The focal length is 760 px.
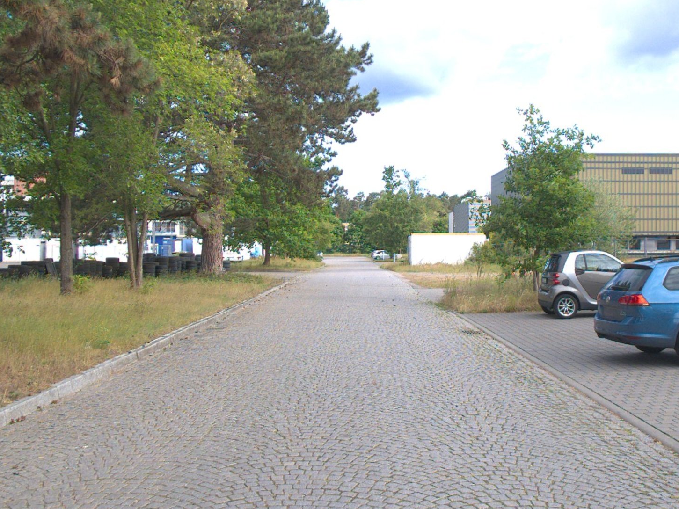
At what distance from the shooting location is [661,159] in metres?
72.5

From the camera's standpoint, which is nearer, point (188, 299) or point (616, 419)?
point (616, 419)

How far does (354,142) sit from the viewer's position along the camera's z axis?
36376mm

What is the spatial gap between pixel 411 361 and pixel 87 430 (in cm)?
522

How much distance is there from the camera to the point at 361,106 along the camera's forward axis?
33536 mm

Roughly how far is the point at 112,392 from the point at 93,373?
90 cm

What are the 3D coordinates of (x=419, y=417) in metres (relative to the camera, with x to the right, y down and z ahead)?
(0.75, 1.46, 7.09)

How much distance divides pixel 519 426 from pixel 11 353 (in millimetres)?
6216

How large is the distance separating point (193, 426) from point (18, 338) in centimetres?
428

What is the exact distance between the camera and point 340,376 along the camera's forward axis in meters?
9.42

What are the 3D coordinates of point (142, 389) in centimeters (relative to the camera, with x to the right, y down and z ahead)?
(-230, 151, 893)

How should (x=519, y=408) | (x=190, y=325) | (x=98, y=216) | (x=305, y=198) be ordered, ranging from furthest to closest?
1. (x=305, y=198)
2. (x=98, y=216)
3. (x=190, y=325)
4. (x=519, y=408)

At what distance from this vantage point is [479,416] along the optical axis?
24.0 feet

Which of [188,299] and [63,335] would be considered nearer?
[63,335]

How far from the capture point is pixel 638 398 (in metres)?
8.40

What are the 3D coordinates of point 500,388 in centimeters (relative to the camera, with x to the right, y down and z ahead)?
(191, 151, 889)

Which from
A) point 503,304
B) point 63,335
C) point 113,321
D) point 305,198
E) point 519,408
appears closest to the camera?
point 519,408

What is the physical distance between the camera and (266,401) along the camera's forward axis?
25.9 ft

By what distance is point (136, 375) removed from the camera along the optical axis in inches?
403

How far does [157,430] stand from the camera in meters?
6.73

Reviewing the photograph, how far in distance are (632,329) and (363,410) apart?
199 inches

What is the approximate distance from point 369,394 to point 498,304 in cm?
1269

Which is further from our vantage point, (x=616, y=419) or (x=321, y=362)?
(x=321, y=362)
